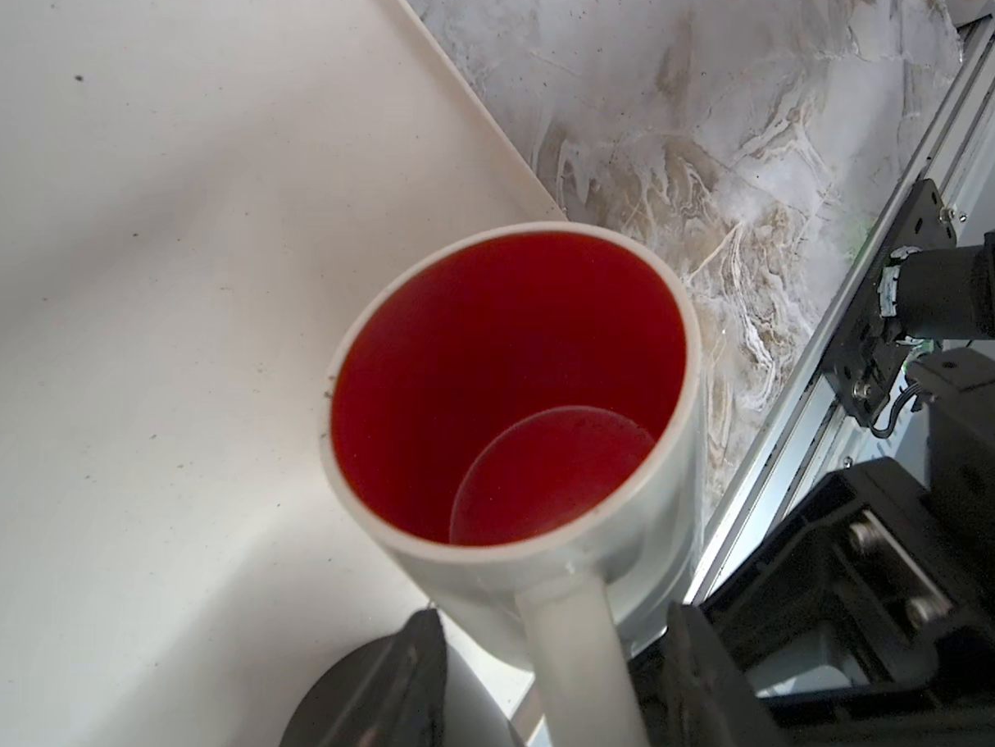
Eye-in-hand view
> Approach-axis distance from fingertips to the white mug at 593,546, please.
approximately 0.3 in
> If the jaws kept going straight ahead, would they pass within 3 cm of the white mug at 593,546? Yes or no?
yes
